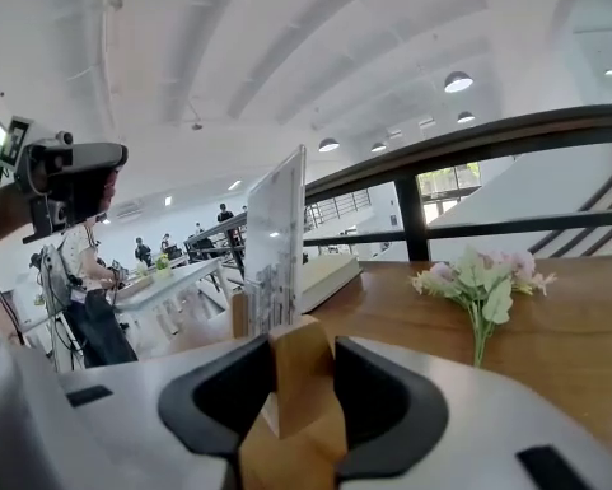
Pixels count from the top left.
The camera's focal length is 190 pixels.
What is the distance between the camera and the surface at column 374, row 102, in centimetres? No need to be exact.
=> Close to 471 centimetres.
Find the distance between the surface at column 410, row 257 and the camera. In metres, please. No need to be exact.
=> About 0.51 metres from the camera.
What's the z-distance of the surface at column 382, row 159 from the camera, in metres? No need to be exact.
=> Depth: 0.47 metres.
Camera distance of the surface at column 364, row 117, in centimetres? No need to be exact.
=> Its depth is about 530 centimetres.
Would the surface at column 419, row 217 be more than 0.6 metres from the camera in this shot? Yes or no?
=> no
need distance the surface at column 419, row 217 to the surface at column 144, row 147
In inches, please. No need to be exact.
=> About 195 inches, straight-line.
